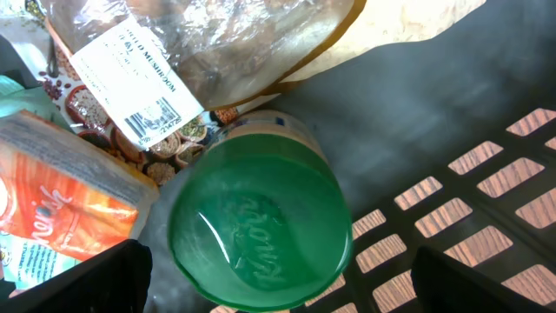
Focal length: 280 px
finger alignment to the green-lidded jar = 0.5 centimeters left, 1.2 centimeters up
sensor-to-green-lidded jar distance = 9.0 centimeters
